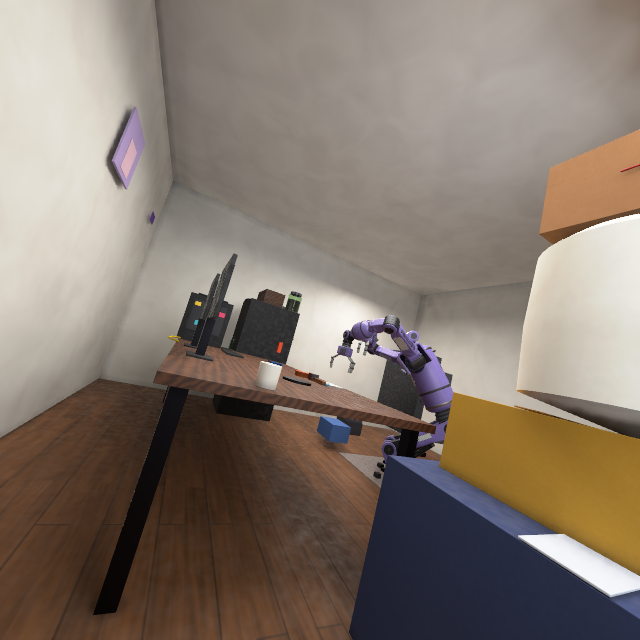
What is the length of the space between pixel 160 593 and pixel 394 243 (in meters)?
3.83

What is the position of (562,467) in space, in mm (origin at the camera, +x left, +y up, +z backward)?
(-682, -415, -782)

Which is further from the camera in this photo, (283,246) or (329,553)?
(283,246)

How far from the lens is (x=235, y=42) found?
1.78 metres

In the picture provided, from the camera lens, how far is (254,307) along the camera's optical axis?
3.44 m

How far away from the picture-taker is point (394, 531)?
0.95 metres

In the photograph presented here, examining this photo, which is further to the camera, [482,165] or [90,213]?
[482,165]

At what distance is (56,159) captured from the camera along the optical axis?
127.1cm

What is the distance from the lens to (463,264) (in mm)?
3884

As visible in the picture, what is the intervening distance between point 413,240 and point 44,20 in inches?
134.47

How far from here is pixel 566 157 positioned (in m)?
1.94

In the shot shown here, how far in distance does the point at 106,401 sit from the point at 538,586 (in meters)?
3.24

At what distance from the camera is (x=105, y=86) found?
146.0 cm

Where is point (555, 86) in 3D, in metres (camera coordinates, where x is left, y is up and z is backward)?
(-1.312, 1.301, -1.550)

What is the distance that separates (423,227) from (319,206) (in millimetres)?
1264

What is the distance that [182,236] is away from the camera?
3.78 metres

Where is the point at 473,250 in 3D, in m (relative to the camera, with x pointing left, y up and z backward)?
(-1.906, 0.863, -3.456)

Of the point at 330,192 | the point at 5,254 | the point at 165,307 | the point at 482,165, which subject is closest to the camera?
the point at 5,254

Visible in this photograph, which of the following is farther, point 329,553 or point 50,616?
point 329,553

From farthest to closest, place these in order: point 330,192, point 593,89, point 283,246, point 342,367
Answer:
point 342,367
point 283,246
point 330,192
point 593,89

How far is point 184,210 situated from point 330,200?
6.745 feet

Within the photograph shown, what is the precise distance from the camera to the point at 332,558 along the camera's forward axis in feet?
4.42

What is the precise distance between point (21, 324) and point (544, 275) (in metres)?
2.34
